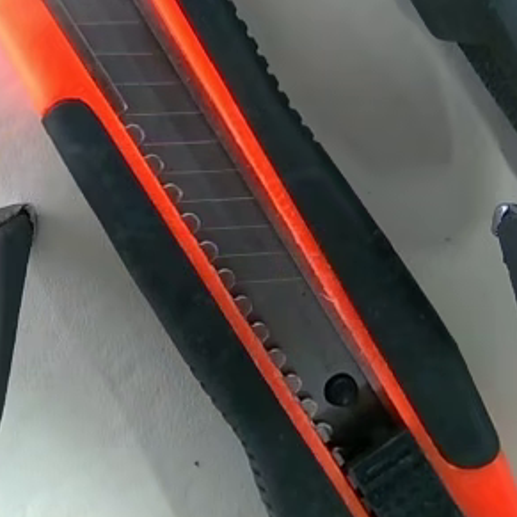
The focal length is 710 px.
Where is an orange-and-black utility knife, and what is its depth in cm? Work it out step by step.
Position in the image: (292, 308)
Edges: (119, 255), (316, 144)
Apparent span = √((316 - 119)² + (255 - 144)²) = 226 px
Actual span ≈ 3.0 cm
Depth = focal length · actual span / apparent span = 710 · 3.0 / 226 = 9.4 cm
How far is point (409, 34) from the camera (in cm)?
11.1
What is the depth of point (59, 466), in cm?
10.6
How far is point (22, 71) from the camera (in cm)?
9.0
